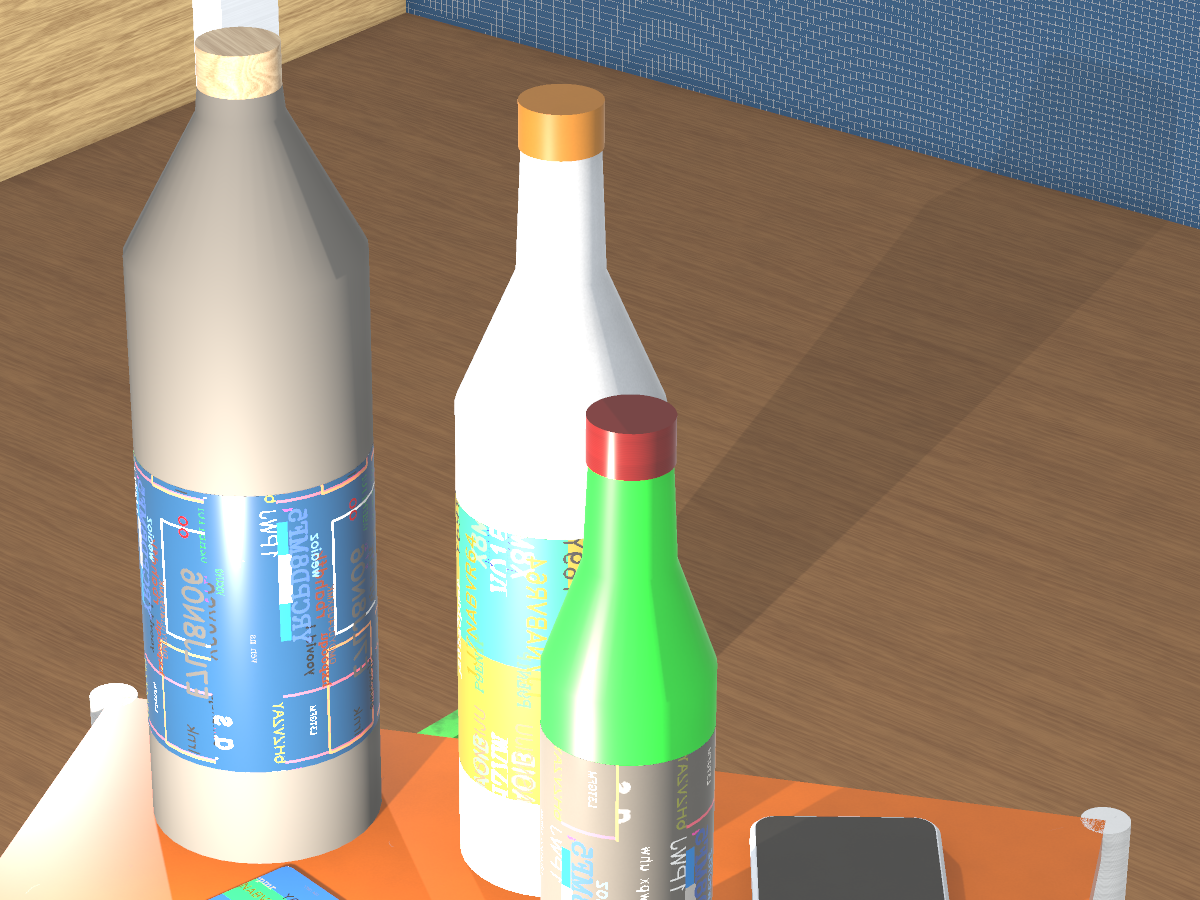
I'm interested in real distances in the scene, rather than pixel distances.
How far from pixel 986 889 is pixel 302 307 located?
0.337 metres

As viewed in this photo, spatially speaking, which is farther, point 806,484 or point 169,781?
point 806,484

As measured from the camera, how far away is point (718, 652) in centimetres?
398.9

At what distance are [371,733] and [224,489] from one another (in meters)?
0.131

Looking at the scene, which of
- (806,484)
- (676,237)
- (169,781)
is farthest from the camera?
(676,237)

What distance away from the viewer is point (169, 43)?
5361mm

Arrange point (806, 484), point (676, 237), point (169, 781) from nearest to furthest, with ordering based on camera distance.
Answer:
1. point (169, 781)
2. point (806, 484)
3. point (676, 237)

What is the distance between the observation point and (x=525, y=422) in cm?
129.8

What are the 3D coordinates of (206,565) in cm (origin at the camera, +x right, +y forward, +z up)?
(-14.2, 134.5, -4.2)

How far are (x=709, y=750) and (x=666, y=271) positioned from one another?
365.0 cm

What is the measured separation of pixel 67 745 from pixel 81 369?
0.906 meters

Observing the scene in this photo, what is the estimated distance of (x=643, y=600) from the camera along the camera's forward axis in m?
1.229

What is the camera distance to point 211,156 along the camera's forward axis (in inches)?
51.12

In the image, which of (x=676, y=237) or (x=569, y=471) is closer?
(x=569, y=471)

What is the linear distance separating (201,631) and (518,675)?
118 millimetres

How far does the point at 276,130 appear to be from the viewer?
4.273 ft

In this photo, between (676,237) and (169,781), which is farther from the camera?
(676,237)

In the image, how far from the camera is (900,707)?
12.753ft

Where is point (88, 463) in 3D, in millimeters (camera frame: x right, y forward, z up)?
(-602, 4383, -16)

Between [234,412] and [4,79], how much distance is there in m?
3.887

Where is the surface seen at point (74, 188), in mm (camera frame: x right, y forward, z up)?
(-725, 5138, 361)

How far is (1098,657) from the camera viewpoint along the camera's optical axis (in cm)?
398.4

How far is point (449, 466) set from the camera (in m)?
4.382
